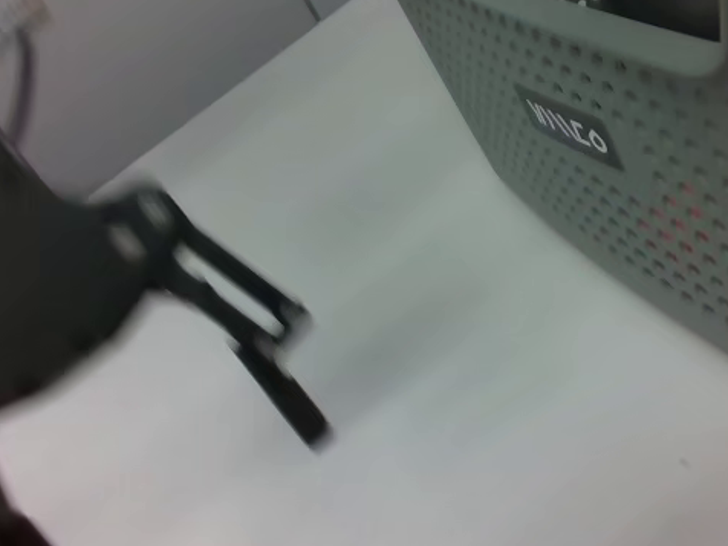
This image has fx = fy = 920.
the point at 406,534 / the small black label located at 568,126 distance: 16.7 centimeters
more remote of the small black label located at 568,126 and the point at 109,511: the point at 109,511
the point at 412,455 distance from viewpoint: 38.6 centimeters
